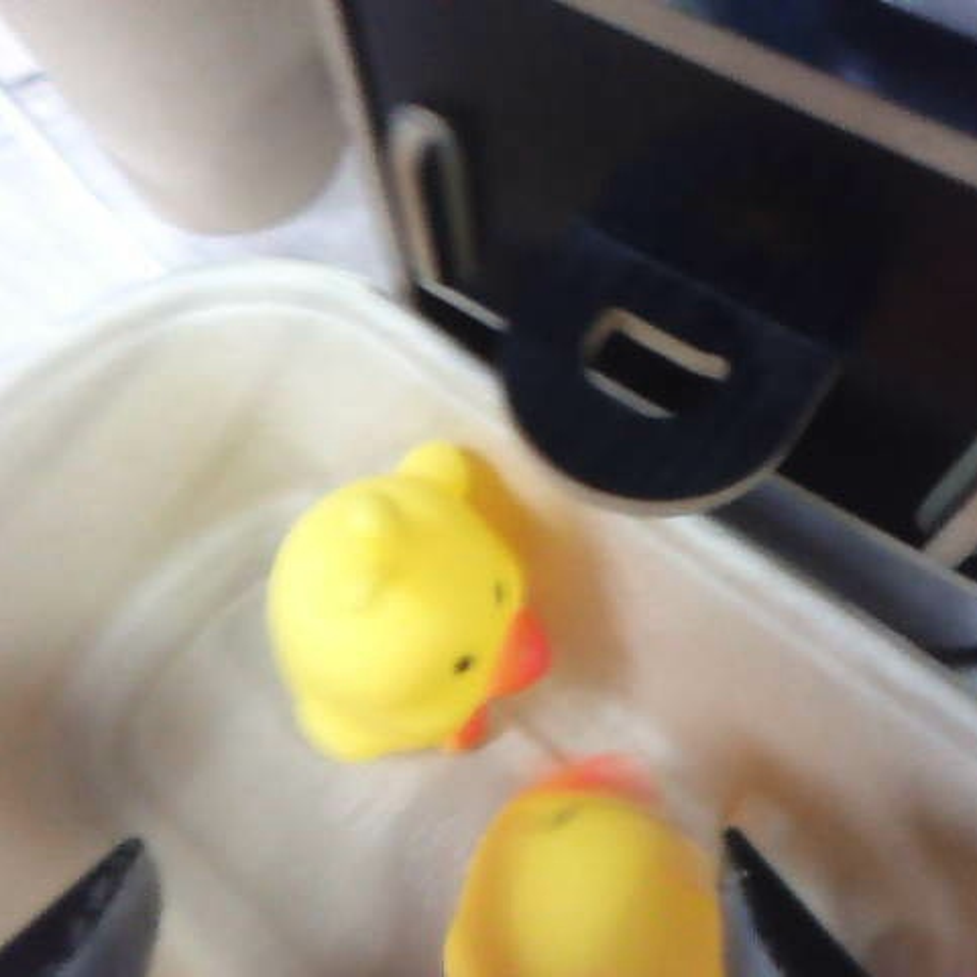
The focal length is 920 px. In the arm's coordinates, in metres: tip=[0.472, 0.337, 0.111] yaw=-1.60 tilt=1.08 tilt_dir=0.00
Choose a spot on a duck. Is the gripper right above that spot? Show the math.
Duck: at (404, 625)
Going straight down, the gripper lands at: (469, 879)
Error right in the image ≈ -0.010 m
Error up in the image ≈ 0.030 m
Image right, in the arm's axes = (cos(yaw), sin(yaw)) = (cos(-1.60), sin(-1.60)) = (-0.029, -1.000)
Image up, in the arm's axes = (-sin(yaw), cos(yaw)) = (1.000, -0.029)
Move = error right × image right + error up × image up = -0.010 × (-0.029, -1.000) + 0.030 × (1.000, -0.029) = (0.030, 0.009) m
Target = tip + move = (0.472, 0.337) + (0.030, 0.009) = (0.502, 0.346) m
Length of the move = √(0.030² + 0.009²) = 0.031 m
Lined up (within 0.02 m)? 0.031 ≥ 0.02, so no
